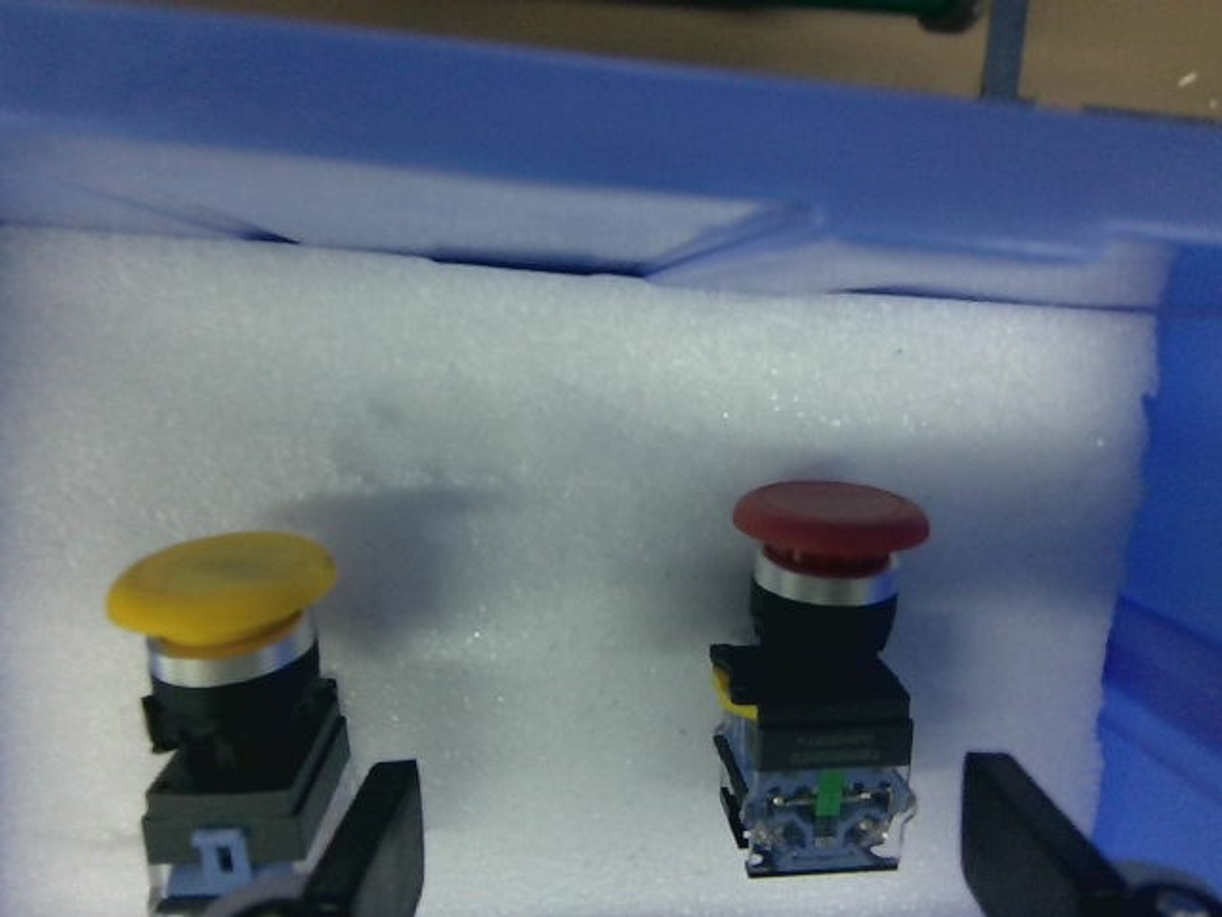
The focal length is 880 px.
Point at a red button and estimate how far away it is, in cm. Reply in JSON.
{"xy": [816, 526], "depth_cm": 17.7}
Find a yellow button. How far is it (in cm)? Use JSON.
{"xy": [218, 591], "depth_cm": 16.3}
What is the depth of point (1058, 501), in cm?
21.1
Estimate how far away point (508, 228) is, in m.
0.124
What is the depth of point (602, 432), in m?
0.196
